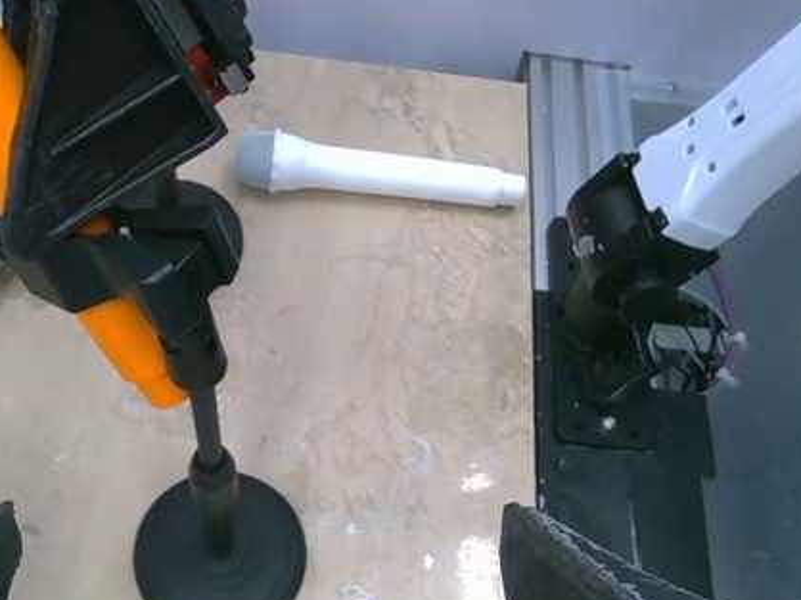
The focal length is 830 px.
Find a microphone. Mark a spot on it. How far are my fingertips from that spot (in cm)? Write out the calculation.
Where the fingertips would meet: at (257, 524), depth: about 14.8 cm
Microphone: at (280, 161), depth: about 64.0 cm
Forward = object depth - fingertip depth = 64.0 - 14.8 = 49.2 cm
Right of the fingertips: about -0.9 cm
Down from the fingertips: about -20.0 cm
Total distance = sqrt(forward^2 + right^2 + down^2) = sqrt(49.2^2 + (-0.9)^2 + (-20.0)^2) = 53.1 cm
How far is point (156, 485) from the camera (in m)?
0.55
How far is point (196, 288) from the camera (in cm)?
28.6
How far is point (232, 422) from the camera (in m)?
0.58
